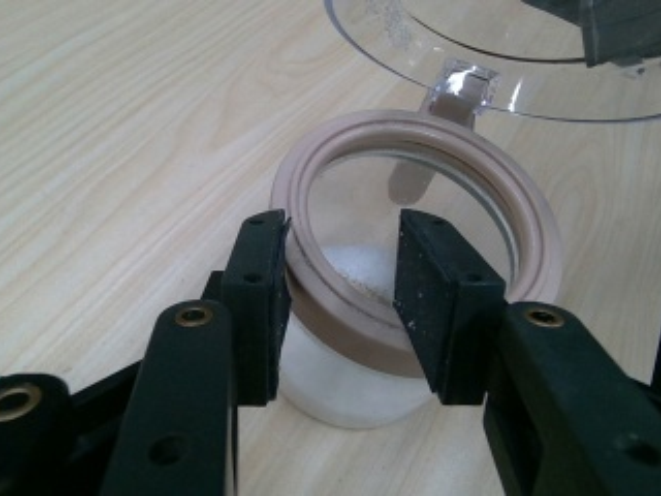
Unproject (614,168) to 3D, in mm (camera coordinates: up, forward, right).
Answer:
(50, 288, 179)

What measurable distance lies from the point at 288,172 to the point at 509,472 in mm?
82

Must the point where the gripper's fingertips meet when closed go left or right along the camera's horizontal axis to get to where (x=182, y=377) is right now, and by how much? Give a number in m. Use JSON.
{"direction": "left", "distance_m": 0.025}

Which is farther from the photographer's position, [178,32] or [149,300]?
[178,32]

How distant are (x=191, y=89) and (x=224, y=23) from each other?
2.78 inches

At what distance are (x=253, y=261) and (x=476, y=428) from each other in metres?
0.145

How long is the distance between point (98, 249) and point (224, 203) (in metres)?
0.062

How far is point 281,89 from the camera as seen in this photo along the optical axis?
0.904 ft

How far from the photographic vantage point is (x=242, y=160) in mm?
242

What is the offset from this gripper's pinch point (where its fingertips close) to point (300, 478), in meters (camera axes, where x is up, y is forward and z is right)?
(-0.084, 0.054, -0.016)

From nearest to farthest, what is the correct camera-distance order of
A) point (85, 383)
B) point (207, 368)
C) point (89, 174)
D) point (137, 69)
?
point (207, 368) → point (85, 383) → point (89, 174) → point (137, 69)

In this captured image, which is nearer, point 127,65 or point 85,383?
point 85,383

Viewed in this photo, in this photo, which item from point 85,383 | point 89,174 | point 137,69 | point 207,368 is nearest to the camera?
point 207,368

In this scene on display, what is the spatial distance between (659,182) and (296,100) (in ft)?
0.766

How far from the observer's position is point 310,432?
17.5 centimetres

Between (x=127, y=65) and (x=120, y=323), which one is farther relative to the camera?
(x=127, y=65)

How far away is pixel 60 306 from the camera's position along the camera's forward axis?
0.602ft

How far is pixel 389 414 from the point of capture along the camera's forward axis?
172 millimetres

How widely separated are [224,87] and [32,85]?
0.107 metres

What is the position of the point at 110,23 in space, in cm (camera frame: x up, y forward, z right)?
(14.5, 28.3, -14.3)

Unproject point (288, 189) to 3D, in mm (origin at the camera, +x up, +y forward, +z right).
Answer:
(15, 112, -11)

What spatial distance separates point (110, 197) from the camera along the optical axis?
0.215 m

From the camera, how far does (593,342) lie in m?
0.068

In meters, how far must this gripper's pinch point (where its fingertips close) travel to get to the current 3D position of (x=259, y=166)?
0.144

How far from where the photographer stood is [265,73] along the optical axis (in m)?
0.281

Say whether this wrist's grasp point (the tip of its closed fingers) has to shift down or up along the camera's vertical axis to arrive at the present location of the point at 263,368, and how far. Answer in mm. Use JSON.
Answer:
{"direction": "down", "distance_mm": 20}

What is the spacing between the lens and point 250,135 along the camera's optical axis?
0.252m
